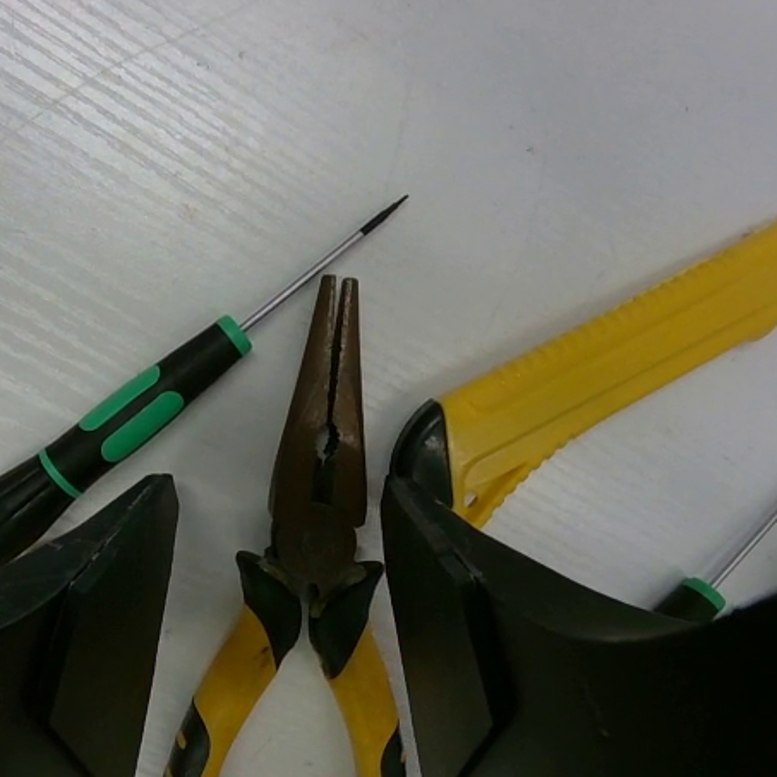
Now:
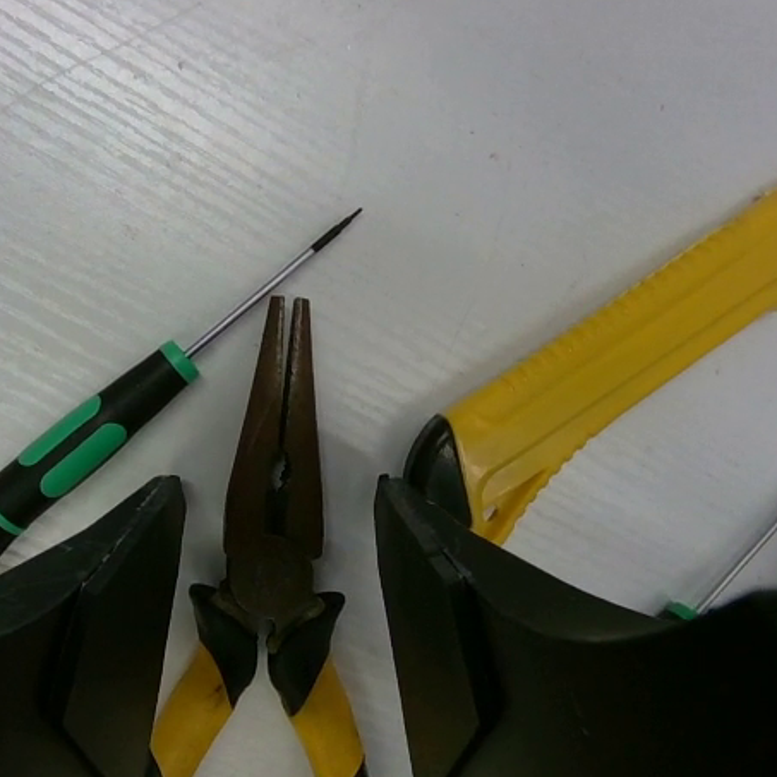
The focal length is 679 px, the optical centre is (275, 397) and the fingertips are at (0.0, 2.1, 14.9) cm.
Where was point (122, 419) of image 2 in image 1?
[180, 388]
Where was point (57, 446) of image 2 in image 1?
[118, 413]
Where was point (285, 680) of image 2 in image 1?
[327, 643]
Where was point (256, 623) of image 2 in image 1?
[300, 588]
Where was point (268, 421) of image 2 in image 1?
[317, 394]
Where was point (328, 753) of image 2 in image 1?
[365, 715]
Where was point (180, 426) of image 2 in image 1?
[234, 396]
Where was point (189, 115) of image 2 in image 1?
[248, 102]
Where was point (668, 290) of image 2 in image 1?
[657, 308]
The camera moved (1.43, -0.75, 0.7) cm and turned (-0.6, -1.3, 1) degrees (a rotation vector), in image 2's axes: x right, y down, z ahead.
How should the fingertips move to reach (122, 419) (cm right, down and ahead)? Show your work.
Same point in image 1: (180, 388)
Lens distortion: small
Corrected for the turn = (180, 388) rotated by (0.6, 1.3, -1) degrees = (195, 382)
Disparity in x = 195 - 122 = 73 px
Pixels from centre = 195 - 275 = -80 px
Depth = (focal length * move right - pixels from centre * move ahead) / disparity = (679 * 1.43 - (-80) * 0.7) / 73 = (970.97 - (-56)) / 73 = 1026.97 / 73 = 14.1 cm
Right of the camera = (x - centre x) * depth / focal length = (122 - 275) * 14.1 / 679 = -3.2 cm
Down from the camera = (y - centre y) * depth / focal length = (419 - 397) * 14.1 / 679 = 0.5 cm
Offset = (right, down, depth) - fingertips = (-3.2, 0.5, 14.1) - (0.0, 2.1, 14.9) = (-3.2, -1.6, -0.8) cm
If I closed now, would that point be between the fingertips? maybe
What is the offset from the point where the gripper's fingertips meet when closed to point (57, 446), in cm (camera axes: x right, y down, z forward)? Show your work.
Same point in image 1: (118, 413)
Lens distortion: small
Corrected for the turn = (118, 413) rotated by (0.6, 1.3, -1) degrees = (134, 408)
Disparity in x = 134 - 57 = 77 px
Pixels from centre = 134 - 275 = -141 px
Depth = (focal length * move right - pixels from centre * move ahead) / disparity = (679 * 1.43 - (-141) * 0.7) / 77 = (970.97 - (-98.7)) / 77 = 1069.67 / 77 = 13.9 cm
Right of the camera = (x - centre x) * depth / focal length = (57 - 275) * 13.9 / 679 = -4.5 cm
Down from the camera = (y - centre y) * depth / focal length = (446 - 397) * 13.9 / 679 = 1.0 cm
Offset = (right, down, depth) - fingertips = (-4.5, 1.0, 13.9) - (0.0, 2.1, 14.9) = (-4.5, -1.1, -1.0) cm
If I closed now, would that point be between the fingertips? maybe
